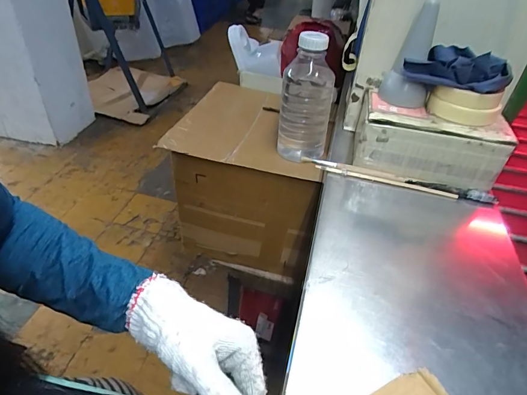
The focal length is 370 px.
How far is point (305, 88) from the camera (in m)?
0.611
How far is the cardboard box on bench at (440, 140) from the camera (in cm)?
53.9
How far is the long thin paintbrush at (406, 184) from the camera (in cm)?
51.9
